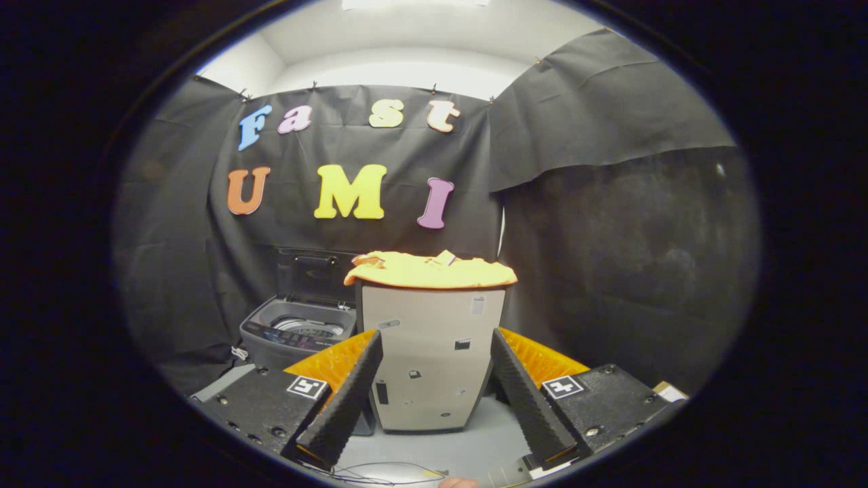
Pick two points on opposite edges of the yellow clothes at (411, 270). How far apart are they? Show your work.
Real size: about 39.0 cm
Endpoints: (350, 270), (512, 270)
Size in pixels = 512 - 350 = 162 px
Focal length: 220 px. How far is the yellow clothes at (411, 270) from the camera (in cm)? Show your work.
Distance from the camera = focal length * real size / size in pixels = 220 * 39.0 / 162 = 53.0 cm
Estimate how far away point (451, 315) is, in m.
0.513
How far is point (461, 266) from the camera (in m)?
0.623
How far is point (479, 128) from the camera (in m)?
1.075
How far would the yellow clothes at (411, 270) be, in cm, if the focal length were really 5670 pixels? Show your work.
Distance from the camera = focal length * real size / size in pixels = 5670 * 39.0 / 162 = 1365.0 cm
